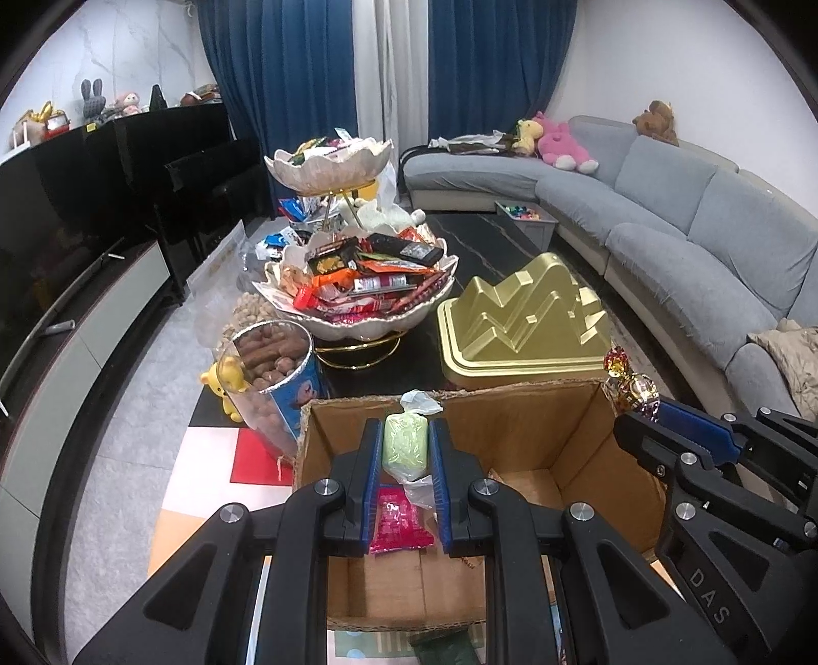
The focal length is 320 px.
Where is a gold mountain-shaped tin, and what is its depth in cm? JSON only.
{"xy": [535, 326], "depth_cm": 28.4}
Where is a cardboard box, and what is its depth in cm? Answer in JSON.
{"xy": [546, 437], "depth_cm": 26.2}
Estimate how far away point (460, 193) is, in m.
1.61
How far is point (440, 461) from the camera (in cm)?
9.3
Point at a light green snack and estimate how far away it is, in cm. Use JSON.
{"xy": [404, 430], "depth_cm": 11.7}
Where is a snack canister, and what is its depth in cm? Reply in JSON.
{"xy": [268, 372], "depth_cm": 31.3}
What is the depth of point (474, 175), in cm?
152.6
